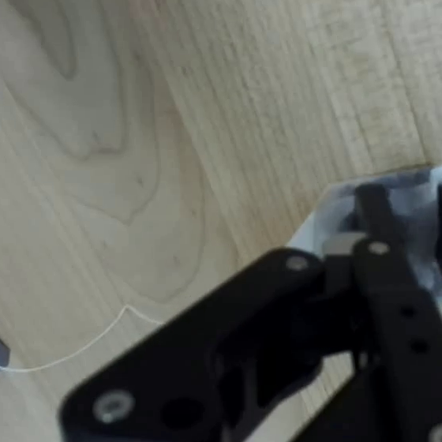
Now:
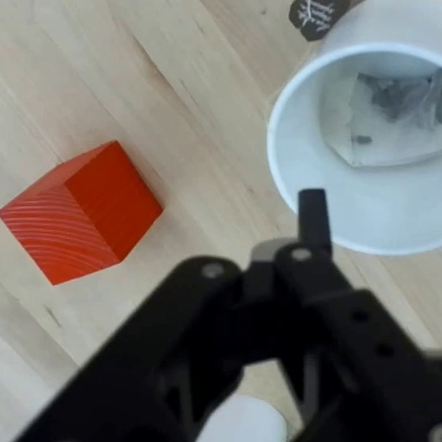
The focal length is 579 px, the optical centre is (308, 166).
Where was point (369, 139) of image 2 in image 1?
out of view
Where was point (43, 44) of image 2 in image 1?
out of view
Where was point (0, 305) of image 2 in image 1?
out of view
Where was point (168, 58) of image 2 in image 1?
out of view
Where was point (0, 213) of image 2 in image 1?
out of view
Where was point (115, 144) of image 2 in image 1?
out of view
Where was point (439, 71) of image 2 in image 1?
out of view
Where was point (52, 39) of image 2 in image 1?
out of view
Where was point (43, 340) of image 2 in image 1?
out of view
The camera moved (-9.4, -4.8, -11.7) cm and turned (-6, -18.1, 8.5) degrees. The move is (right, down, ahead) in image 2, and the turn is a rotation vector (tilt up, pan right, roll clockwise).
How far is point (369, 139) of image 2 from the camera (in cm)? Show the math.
Match in image 1: out of view, so can't triangulate
Depth by eye ≈ 24.6 cm
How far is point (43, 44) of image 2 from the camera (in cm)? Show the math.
Match in image 1: out of view, so can't triangulate
Depth by eye ≈ 30.5 cm
